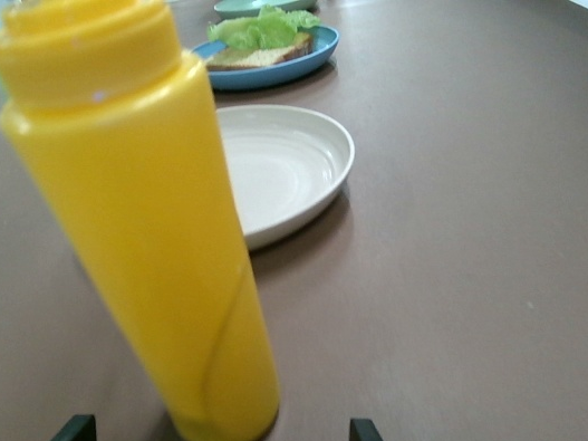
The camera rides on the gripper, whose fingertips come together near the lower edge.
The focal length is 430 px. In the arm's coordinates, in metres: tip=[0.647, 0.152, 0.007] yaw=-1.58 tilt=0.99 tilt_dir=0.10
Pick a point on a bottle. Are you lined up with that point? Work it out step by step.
Bottle: pixel (109, 120)
Spot straight below the gripper: (226, 427)
Gap right in the image ≈ 0.004 m
Gap up in the image ≈ -0.005 m (measured parallel to the ground, though from here the point appears above the landing spot)
Image right, in the arm's axes = (cos(yaw), sin(yaw)) = (cos(-1.58), sin(-1.58)) = (-0.009, -1.000)
Image up, in the arm's axes = (-sin(yaw), cos(yaw)) = (1.000, -0.009)
Move = gap right × image right + gap up × image up = 0.004 × (-0.009, -1.000) + (-0.005) × (1.000, -0.009) = (-0.005, -0.004) m
New position = tip + move = (0.647, 0.152) + (-0.005, -0.004) = (0.642, 0.148) m
Length of the move = √((-0.005)² + (-0.004)²) = 0.006 m
Lined up (within 0.02 m)? 0.006 < 0.02, so yes
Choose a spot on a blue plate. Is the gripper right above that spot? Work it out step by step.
Blue plate: pixel (250, 78)
Spot straight below the gripper: (226, 427)
Gap right in the image ≈ 0.013 m
Gap up in the image ≈ 0.404 m
Image right, in the arm's axes = (cos(yaw), sin(yaw)) = (cos(-1.58), sin(-1.58)) = (-0.009, -1.000)
Image up, in the arm's axes = (-sin(yaw), cos(yaw)) = (1.000, -0.009)
Move = gap right × image right + gap up × image up = 0.013 × (-0.009, -1.000) + 0.404 × (1.000, -0.009) = (0.404, -0.017) m
New position = tip + move = (0.647, 0.152) + (0.404, -0.017) = (1.051, 0.135) m
Length of the move = √(0.404² + (-0.017)²) = 0.404 m
Lined up (within 0.02 m)? 0.404 ≥ 0.02, so no
